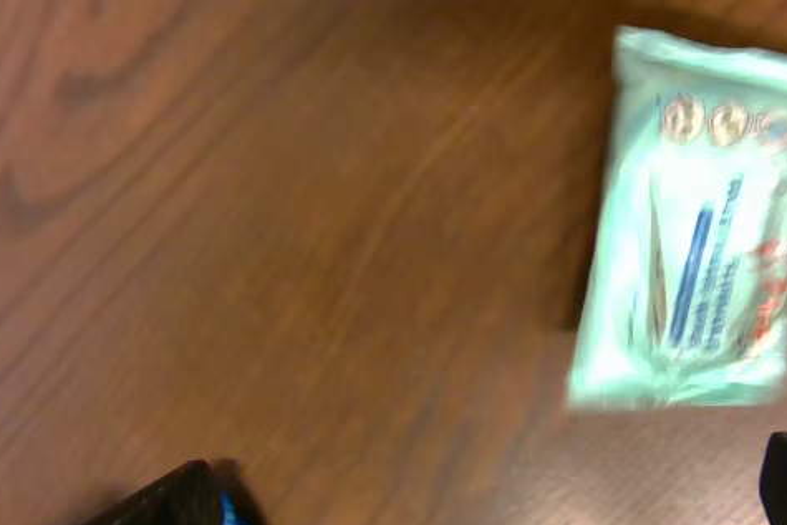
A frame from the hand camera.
> Do you need to move left to be aligned with the pale green packet near x=711, y=217? Return a boolean.
false
> Along the tool's pointing axis, how far past the tip is the pale green packet near x=711, y=217? I need it in cm. Round it.
12 cm
